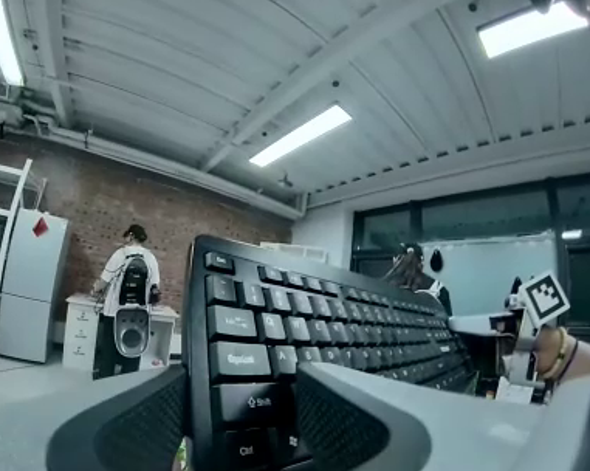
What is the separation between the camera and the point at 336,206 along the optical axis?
3819 millimetres

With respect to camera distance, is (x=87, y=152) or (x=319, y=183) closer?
(x=87, y=152)

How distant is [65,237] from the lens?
167.6cm

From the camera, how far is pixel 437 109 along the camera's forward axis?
1958 mm

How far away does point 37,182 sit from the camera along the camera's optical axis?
5.564 feet

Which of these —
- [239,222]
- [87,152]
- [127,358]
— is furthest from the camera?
[239,222]

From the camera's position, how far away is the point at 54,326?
174.1cm

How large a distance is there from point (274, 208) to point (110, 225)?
8.124 ft

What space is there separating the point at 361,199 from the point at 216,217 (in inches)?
86.22

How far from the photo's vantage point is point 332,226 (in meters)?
3.792

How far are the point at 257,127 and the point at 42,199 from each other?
270.0cm

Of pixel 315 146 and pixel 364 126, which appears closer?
pixel 364 126

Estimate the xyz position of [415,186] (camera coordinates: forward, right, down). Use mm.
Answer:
(2907, 1545, -620)

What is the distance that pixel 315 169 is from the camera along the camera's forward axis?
3.346 meters

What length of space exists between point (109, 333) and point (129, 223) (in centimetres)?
146.8

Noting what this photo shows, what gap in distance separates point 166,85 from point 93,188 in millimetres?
1609

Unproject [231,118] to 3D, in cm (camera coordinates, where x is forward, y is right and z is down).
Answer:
(234.4, -64.9, -128.6)

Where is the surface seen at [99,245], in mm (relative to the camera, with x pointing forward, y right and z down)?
(2246, -2366, 100)

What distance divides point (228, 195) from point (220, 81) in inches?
77.43

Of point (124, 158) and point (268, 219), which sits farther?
point (268, 219)

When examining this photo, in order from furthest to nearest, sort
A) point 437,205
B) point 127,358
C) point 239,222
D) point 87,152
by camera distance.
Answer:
point 239,222 → point 437,205 → point 87,152 → point 127,358

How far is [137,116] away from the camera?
220.5 cm

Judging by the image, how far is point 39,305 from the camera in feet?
4.398
